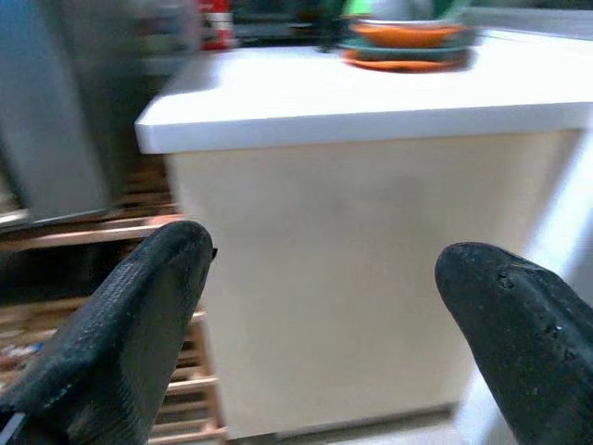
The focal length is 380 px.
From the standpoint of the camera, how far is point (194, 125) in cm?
38.3

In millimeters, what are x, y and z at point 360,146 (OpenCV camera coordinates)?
(74, -80, 421)

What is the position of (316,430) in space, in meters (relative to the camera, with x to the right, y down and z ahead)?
(0.046, 0.466, 0.804)

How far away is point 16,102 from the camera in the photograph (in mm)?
398

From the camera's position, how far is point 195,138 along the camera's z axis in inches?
15.32

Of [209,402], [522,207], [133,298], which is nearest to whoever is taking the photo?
[133,298]

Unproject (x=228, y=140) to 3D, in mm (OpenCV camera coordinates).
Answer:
(-70, -80, 392)

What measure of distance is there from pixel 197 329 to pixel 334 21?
0.760 meters

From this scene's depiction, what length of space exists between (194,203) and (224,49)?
1.872ft

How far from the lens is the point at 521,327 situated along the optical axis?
0.225 feet

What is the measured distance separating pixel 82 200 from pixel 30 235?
0.083 meters

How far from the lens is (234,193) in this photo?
442mm

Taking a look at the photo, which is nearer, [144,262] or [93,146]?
[144,262]

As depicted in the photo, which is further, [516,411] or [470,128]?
[470,128]

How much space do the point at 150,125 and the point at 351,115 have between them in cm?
20.6

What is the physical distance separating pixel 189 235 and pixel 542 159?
50.7cm

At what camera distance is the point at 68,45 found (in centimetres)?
39.7

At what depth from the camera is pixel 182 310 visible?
0.084m

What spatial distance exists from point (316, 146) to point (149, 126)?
176 millimetres

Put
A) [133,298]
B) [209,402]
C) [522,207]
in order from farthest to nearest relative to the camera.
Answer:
[209,402] → [522,207] → [133,298]

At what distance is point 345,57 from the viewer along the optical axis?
672 millimetres

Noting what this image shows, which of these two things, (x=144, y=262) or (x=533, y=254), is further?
(x=533, y=254)

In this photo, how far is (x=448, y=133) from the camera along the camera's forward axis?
1.353 ft
